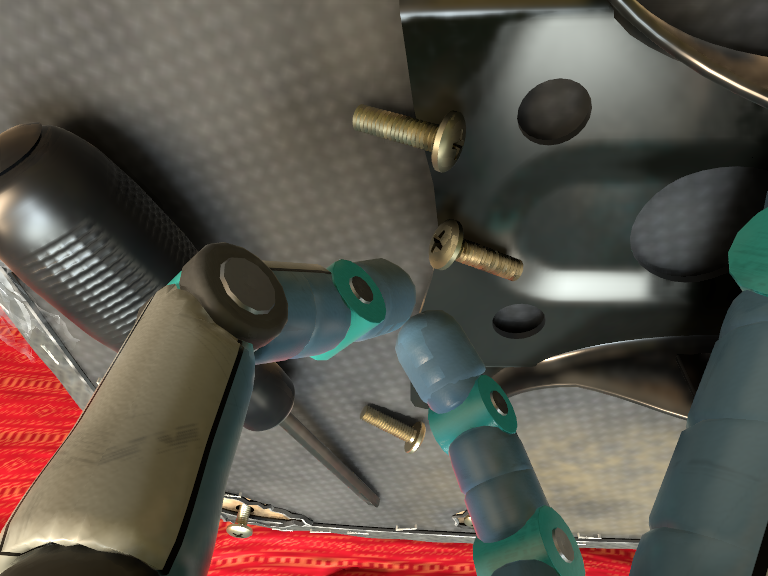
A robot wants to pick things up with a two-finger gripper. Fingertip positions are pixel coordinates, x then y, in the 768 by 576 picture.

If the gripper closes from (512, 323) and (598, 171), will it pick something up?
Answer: No

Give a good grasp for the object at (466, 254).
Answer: [[432, 307], [499, 147]]

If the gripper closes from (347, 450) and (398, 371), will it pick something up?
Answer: No

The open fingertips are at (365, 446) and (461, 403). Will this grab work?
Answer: Yes

